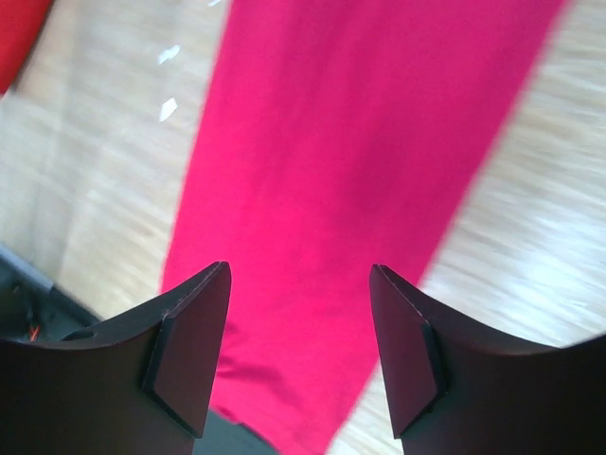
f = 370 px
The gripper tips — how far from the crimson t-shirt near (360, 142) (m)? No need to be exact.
0.13 metres

